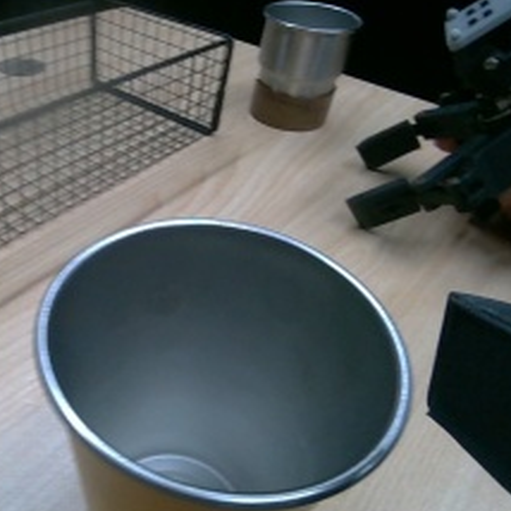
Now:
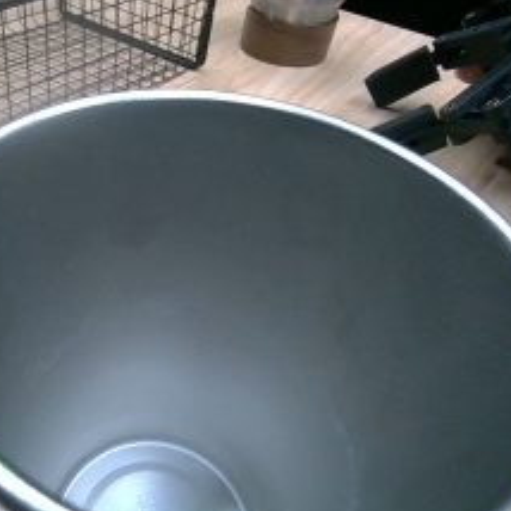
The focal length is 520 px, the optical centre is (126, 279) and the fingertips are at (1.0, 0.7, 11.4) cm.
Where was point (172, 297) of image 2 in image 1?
[189, 347]
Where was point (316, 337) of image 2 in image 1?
[287, 377]
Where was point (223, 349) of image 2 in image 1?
[225, 384]
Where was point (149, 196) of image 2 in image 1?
[174, 281]
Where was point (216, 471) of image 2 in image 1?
[220, 475]
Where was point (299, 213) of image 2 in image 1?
[274, 294]
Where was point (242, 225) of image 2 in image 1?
[237, 300]
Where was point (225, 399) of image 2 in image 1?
[227, 421]
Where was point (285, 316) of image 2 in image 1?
[267, 362]
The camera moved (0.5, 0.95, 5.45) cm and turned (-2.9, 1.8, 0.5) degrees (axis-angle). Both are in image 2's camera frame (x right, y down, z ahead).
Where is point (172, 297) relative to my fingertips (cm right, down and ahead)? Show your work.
In image 1: (189, 347)
Lens distortion: small
Without the rotation = (189, 347) rotated by (2.9, -1.8, -0.5) degrees = (173, 320)
Shift in y = 320 - 297 = 23 px
Pixels from centre = 320 - 279 = 41 px
Depth = (focal length × move down - pixels from centre × move ahead) / shift = (520 × 0.95 - 41 × 5.45) / 23 = (494 - 223.45) / 23 = 270.55 / 23 = 11.8 cm
Right of the camera = (x - centre x) × depth / focal length = (172 - 126) × 11.8 / 520 = 1.0 cm
Down from the camera = (y - centre y) × depth / focal length = (297 - 279) × 11.8 / 520 = 0.4 cm
Offset = (right, down, depth) - fingertips = (1.0, 0.4, 11.8) - (1.0, 0.7, 11.4) = (0.0, -0.3, 0.4) cm
Would closing now pinch that exact spot? maybe
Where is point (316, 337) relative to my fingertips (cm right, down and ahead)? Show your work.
In image 1: (287, 377)
Lens distortion: small
Without the rotation = (287, 377) rotated by (2.9, -1.8, -0.5) degrees = (269, 348)
Shift in x = 269 - 316 = -47 px
Pixels from centre = 269 - 126 = 143 px
Depth = (focal length × move right - pixels from centre × move ahead) / shift = (520 × 0.5 - 143 × 5.45) / (-47) = (260 - 779.35) / (-47) = -519.35 / (-47) = 11.1 cm
Right of the camera = (x - centre x) × depth / focal length = (316 - 126) × 11.1 / 520 = 4.1 cm
Down from the camera = (y - centre y) × depth / focal length = (337 - 279) × 11.1 / 520 = 1.2 cm
Offset = (right, down, depth) - fingertips = (4.1, 1.2, 11.1) - (1.0, 0.7, 11.4) = (3.1, 0.5, -0.3) cm
Would closing now pinch that exact spot? maybe
